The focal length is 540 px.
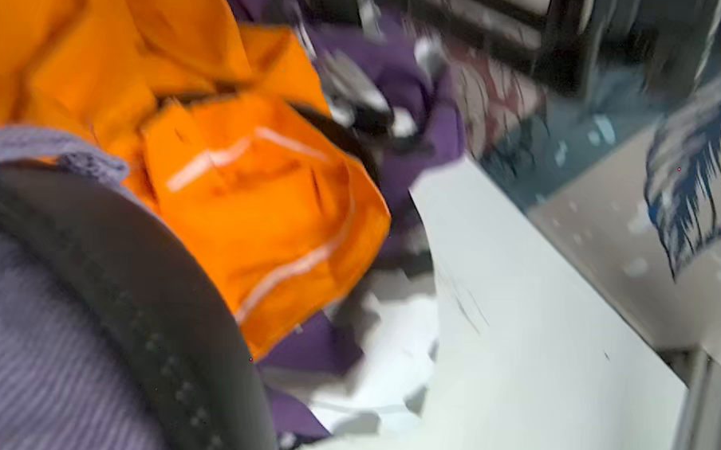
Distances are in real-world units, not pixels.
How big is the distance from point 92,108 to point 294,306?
0.608 ft

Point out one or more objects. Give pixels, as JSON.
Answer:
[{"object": "black belt", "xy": [174, 329]}]

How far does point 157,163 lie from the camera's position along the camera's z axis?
0.342 m

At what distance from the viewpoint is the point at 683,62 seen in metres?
0.178

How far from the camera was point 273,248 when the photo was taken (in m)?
0.420

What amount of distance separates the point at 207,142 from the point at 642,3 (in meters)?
0.296

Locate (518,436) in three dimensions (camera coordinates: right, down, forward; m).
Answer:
(0.125, 0.165, 0.477)

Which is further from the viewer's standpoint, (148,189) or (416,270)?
(416,270)

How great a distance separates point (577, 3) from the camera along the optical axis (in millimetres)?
167

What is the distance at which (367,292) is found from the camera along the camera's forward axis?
0.428 m

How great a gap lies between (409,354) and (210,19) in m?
0.280

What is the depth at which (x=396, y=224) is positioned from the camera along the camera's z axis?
1.549 ft

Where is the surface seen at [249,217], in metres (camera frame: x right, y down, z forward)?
(-0.091, -0.006, 0.420)

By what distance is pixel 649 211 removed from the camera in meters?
0.628

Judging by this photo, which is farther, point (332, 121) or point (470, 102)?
point (470, 102)

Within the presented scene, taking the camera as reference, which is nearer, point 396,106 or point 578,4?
point 578,4

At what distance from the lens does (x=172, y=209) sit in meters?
0.371

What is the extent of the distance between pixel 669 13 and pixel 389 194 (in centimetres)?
28.7
